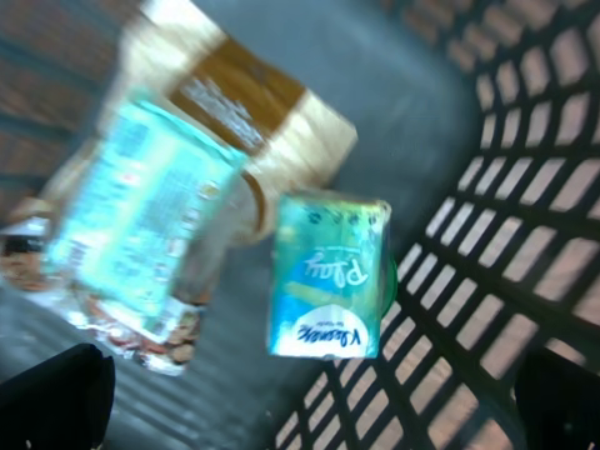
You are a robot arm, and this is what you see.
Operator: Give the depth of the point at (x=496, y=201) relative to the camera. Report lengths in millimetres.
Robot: Around 213 mm
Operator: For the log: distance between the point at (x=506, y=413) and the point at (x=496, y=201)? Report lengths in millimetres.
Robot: Around 111 mm
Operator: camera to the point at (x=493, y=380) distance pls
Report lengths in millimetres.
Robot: Around 153 mm
